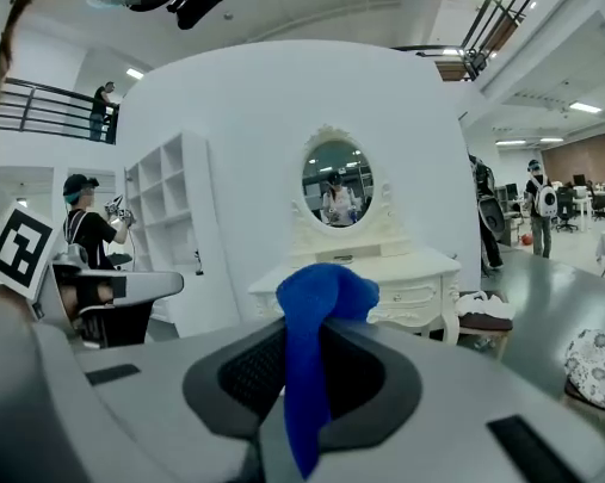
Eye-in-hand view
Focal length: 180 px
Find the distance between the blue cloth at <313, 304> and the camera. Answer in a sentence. It's about 0.099 meters away.
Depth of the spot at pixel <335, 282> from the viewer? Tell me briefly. Approximately 0.104 meters.
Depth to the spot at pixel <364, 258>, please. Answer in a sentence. Its depth is about 1.007 meters.
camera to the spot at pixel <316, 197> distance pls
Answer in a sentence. I'd say 1.131 meters.
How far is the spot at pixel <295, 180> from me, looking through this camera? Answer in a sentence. Its depth is about 1.119 meters.
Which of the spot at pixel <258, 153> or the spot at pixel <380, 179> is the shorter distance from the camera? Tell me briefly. Going with the spot at pixel <380, 179>.
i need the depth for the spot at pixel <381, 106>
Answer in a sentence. I'd estimate 0.895 meters.
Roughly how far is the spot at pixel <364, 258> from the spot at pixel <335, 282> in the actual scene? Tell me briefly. Close to 0.967 meters.
